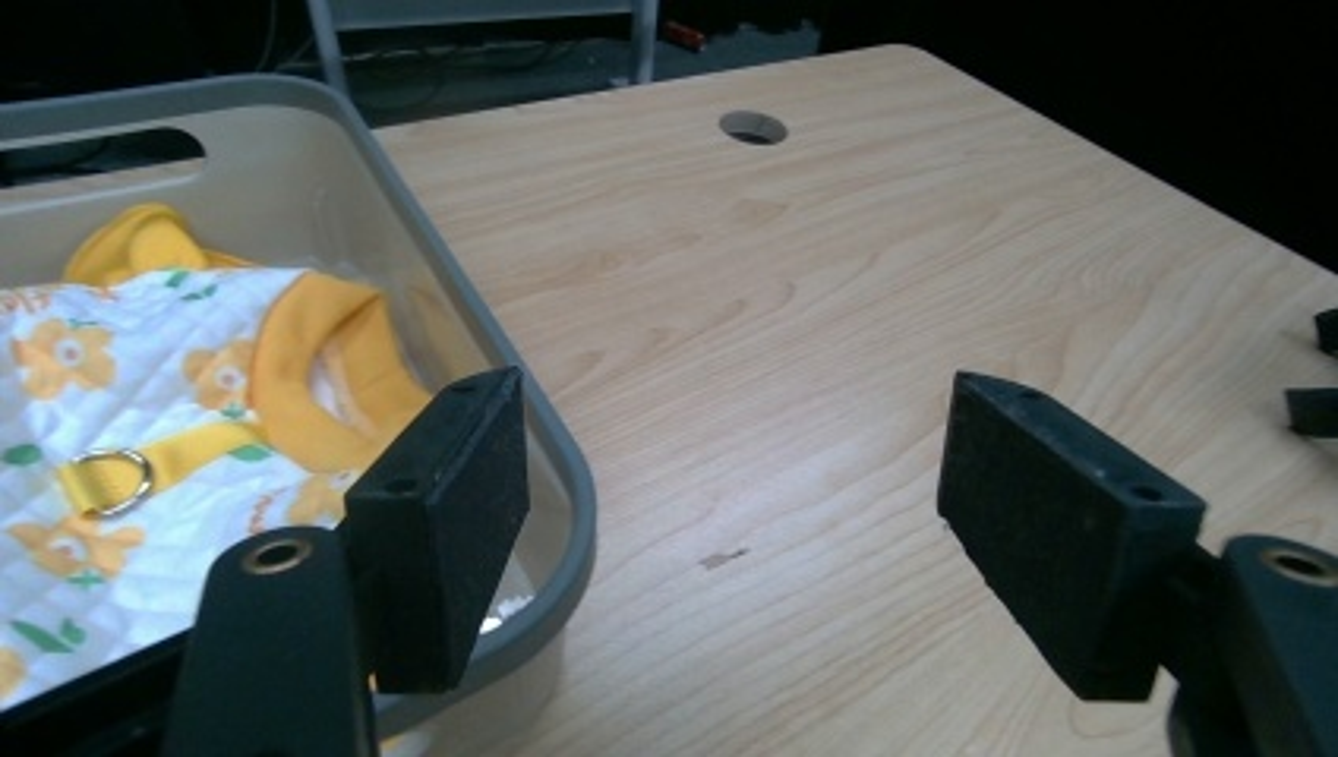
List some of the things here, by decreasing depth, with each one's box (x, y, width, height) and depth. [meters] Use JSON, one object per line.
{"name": "gray plastic bin", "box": [0, 76, 596, 675], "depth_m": 0.298}
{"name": "yellow floral pet harness", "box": [0, 205, 429, 502], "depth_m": 0.230}

